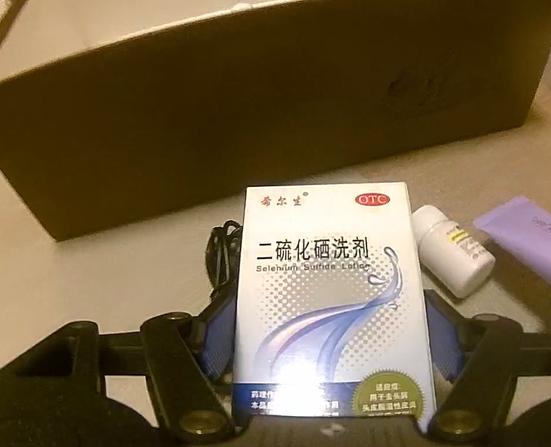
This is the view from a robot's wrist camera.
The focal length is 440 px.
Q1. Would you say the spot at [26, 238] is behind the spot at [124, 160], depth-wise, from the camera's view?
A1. Yep.

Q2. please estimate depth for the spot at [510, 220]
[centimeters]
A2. 19.4 cm.

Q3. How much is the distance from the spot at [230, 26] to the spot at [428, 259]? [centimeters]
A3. 14.7 cm.

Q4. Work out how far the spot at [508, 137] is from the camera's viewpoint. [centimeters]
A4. 27.2 cm.

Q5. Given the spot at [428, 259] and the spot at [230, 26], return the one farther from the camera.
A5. The spot at [428, 259].

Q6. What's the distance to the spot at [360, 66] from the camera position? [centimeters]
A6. 20.6 cm.

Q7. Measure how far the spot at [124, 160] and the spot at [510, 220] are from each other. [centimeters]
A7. 20.1 cm.

